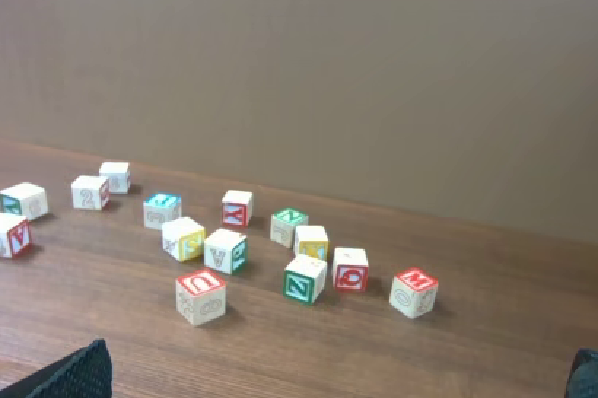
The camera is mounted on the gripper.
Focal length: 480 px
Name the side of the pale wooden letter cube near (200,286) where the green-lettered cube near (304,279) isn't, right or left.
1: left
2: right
1
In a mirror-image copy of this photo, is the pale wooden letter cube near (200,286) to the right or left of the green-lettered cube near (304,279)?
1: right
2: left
1
